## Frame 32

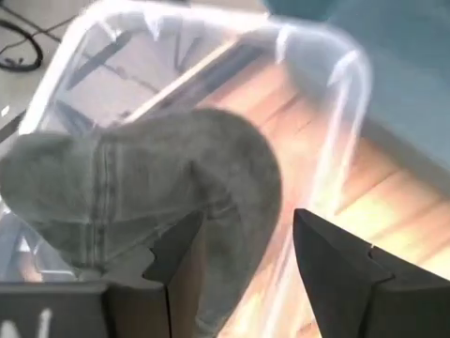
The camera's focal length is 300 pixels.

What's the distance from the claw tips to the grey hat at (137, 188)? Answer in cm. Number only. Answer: 6.1
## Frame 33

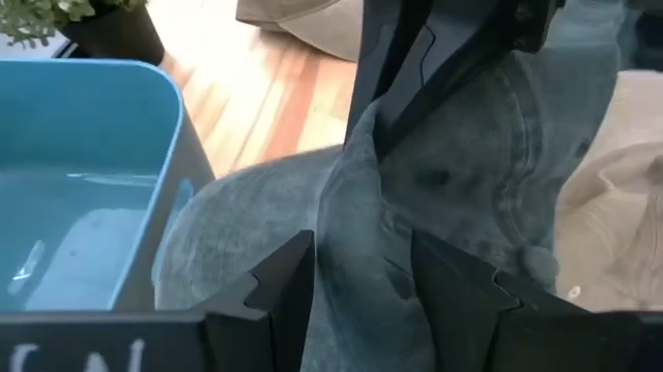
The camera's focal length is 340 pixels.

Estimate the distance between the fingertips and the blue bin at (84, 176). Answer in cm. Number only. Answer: 31.1
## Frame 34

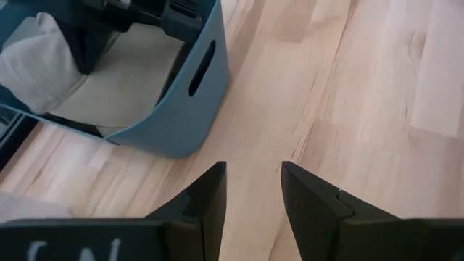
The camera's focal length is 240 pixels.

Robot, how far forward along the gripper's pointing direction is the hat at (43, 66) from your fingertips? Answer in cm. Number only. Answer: 13.8
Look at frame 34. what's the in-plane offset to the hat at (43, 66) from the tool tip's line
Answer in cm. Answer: left by 19.6, up by 3.9
